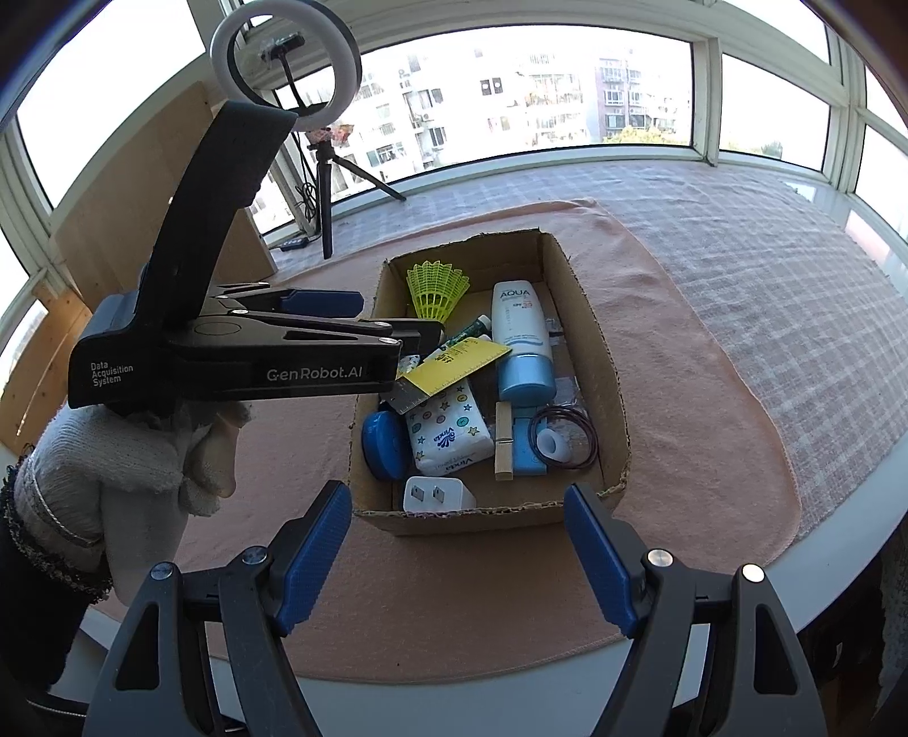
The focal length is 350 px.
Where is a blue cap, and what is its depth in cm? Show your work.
Location: (528, 375)
Edges: (498, 381), (553, 379)
Span in the image = sqrt((553 - 498)^2 + (381 - 379)^2) = 55 px
True span ≈ 4.1 cm
Depth = focal length * true span / span in the image = 350 * 4.1 / 55 = 26.1 cm
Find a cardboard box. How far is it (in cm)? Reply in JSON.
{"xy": [534, 257], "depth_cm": 33.5}
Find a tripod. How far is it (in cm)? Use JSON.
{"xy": [326, 157], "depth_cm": 44.3}
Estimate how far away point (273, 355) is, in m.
0.097
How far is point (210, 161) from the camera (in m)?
0.068
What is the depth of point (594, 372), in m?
0.240
